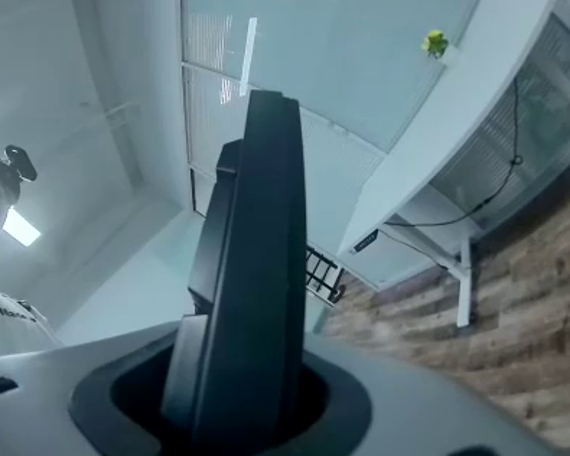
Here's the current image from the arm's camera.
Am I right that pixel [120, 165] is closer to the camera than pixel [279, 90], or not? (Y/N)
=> N
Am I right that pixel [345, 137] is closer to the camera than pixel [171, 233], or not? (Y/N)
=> Y
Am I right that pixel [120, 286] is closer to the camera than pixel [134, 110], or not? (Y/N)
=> N
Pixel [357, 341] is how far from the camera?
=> 1.77 m
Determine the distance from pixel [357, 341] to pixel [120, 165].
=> 3.26 m
